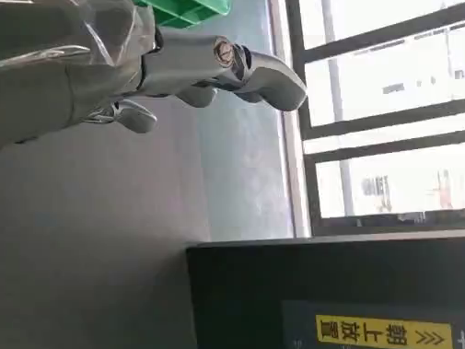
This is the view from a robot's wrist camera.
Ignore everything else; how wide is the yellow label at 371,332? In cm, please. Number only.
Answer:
1.7
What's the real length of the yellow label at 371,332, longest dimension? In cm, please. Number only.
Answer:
7.3
